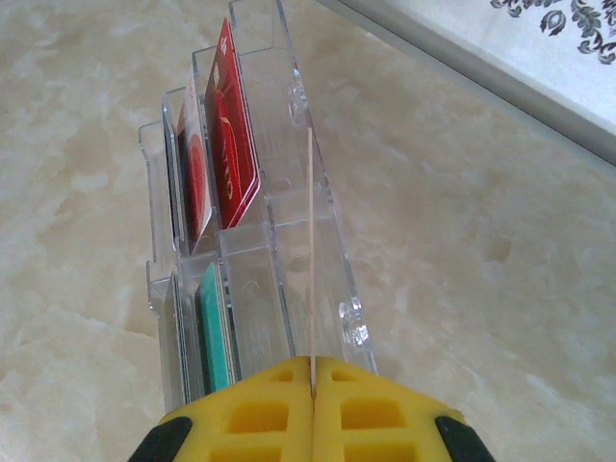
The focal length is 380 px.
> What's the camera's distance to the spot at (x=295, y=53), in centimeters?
28.1
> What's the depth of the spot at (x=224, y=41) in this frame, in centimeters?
17.2
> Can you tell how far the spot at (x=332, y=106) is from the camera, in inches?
10.3
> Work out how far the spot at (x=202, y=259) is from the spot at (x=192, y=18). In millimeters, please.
227
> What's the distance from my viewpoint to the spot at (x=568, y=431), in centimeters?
18.6
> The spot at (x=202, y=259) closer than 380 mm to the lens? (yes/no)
yes
